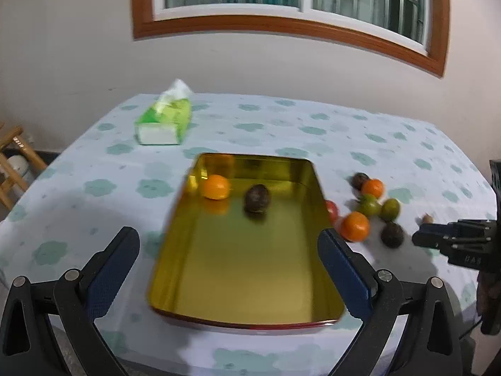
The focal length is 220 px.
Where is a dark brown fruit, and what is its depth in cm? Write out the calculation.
Position in the image: (257, 198)
Opposite edges: (257, 184), (257, 213)
Span in pixels = 213 − 184 = 29 px
Real span ≈ 3.9 cm
Distance = focal length × real span ÷ span in pixels = 220 × 3.9 ÷ 29 = 29.6 cm
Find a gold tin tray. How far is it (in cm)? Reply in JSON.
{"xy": [227, 268], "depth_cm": 22.7}
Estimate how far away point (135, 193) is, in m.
0.325
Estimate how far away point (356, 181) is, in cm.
32.7
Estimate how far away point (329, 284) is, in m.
0.187
